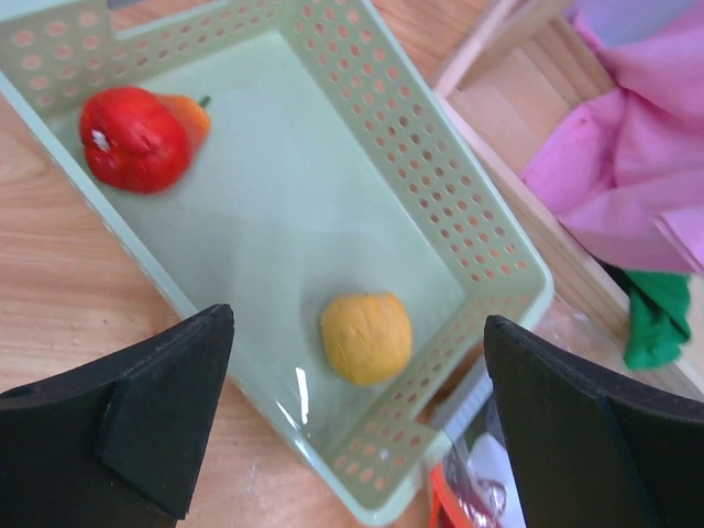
More than 15 cm between the camera and the spot at (139, 415)? No.
Depth of the spot at (67, 156) from the viewer? No need to be exact. 18 cm.
For the spot at (239, 165) and the spot at (58, 333), whose distance to the camera is larger? The spot at (239, 165).
For my depth test, please say which of the spot at (278, 234) and the spot at (521, 448) is the farther object. The spot at (278, 234).
Please estimate how far the spot at (239, 165) lies from the spot at (139, 415). No need to be exact. 24 cm.
Distance, the spot at (521, 448) to the spot at (278, 234)? No need to be exact. 23 cm.
Give the depth of the spot at (289, 80) relative to the camera. No need to be exact. 33 cm.
